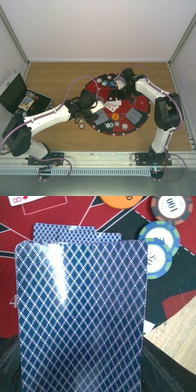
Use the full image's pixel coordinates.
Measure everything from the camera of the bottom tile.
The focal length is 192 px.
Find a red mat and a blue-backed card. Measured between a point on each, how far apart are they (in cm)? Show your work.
Red mat: pixel (81, 211), depth ≈ 19.4 cm
Blue-backed card: pixel (81, 314), depth ≈ 7.2 cm
Difference in the image plane ≈ 8.0 cm
Depth difference = 19.4 − 7.2 = 12.2 cm
Straight-line distance = √(difference in the image plane² + depth difference²) = √(8.0² + 12.2²) = 14.6 cm
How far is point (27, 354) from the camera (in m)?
0.072
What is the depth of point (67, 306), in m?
0.072
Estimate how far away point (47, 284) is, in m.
0.070
